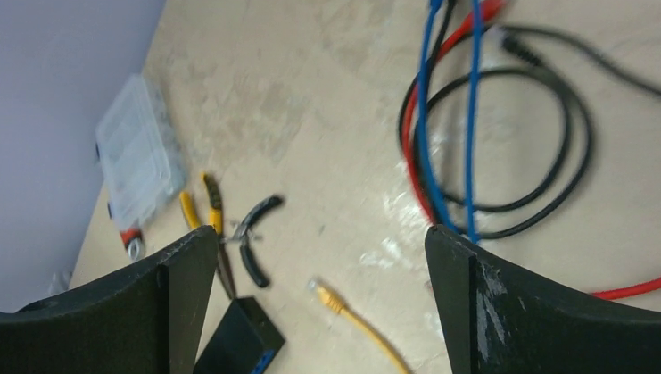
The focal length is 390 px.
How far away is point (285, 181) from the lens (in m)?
0.421

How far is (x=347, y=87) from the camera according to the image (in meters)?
0.390

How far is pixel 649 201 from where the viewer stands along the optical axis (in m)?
0.239

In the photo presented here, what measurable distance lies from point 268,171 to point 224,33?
226 millimetres

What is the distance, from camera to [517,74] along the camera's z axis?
0.294 meters

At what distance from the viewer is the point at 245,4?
1.668 ft

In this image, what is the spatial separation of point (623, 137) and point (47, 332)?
0.308m

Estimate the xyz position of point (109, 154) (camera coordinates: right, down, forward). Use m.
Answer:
(-0.342, -0.050, 0.591)

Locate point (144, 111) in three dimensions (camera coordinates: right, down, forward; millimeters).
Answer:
(-269, -109, 553)

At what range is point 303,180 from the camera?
0.406m

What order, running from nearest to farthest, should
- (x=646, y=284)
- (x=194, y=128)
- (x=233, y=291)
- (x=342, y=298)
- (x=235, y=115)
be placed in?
(x=646, y=284), (x=342, y=298), (x=233, y=291), (x=235, y=115), (x=194, y=128)

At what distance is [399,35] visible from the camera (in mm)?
363

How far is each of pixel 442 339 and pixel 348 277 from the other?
3.84 inches

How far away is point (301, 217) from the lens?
1.317 feet

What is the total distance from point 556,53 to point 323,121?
8.32 inches

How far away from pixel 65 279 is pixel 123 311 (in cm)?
82.7

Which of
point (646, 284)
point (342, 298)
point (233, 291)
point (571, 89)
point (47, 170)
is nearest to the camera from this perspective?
point (646, 284)

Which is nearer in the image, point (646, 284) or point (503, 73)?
point (646, 284)

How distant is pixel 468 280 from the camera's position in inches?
4.16

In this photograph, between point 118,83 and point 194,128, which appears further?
point 118,83

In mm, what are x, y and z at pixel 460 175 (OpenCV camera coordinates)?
(103, -9, 310)

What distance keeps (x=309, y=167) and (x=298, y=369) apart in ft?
0.664

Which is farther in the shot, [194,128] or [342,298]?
[194,128]
